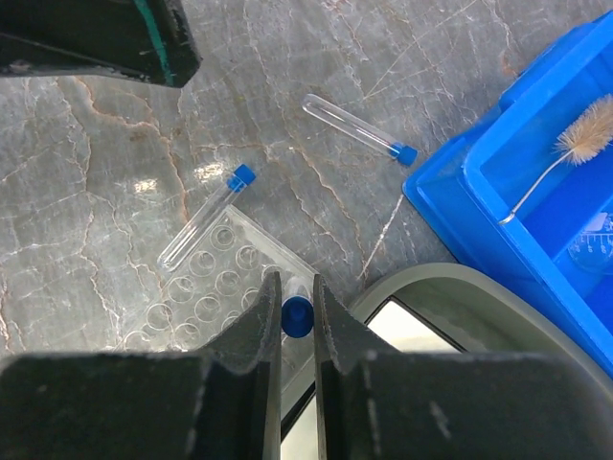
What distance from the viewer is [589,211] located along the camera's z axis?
234mm

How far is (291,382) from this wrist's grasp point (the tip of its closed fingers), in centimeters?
7.5

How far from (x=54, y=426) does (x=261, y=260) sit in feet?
0.729

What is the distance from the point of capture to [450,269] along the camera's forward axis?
21.0 cm

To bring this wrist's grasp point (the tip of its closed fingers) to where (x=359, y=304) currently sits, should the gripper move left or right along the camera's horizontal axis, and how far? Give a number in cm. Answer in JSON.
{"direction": "right", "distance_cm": 3.1}

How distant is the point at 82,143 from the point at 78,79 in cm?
4.1

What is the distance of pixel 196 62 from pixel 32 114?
18.4cm

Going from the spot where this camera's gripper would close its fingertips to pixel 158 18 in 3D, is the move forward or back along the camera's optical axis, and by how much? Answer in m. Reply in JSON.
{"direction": "back", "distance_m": 0.059}

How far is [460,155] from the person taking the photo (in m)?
0.212

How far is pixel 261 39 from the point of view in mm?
255

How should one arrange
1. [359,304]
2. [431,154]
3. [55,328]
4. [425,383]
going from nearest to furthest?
[425,383]
[359,304]
[55,328]
[431,154]

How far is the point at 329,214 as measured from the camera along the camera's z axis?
26.2 centimetres

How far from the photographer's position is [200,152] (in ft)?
0.809

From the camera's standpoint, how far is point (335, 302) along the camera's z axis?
11.0cm

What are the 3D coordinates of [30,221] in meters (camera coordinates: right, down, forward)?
(-0.169, -0.006, 0.228)

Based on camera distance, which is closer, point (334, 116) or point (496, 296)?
point (496, 296)

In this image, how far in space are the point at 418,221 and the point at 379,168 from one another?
0.048m

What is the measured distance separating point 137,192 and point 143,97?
62 mm

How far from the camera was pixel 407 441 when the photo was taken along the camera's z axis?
0.106 ft

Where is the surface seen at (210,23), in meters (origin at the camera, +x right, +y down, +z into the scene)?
(-0.063, -0.139, 0.248)

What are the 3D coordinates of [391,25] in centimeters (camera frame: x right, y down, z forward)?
(6.3, -15.0, 27.2)

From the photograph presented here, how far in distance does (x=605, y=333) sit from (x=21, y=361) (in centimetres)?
25.8

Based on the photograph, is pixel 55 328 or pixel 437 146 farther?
pixel 437 146

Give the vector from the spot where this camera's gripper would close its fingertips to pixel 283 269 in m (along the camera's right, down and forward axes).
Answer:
(-0.012, 0.006, 0.105)

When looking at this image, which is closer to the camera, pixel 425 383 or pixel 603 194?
pixel 425 383

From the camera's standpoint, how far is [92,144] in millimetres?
235

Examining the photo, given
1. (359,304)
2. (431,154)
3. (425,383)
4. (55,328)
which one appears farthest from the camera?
(431,154)
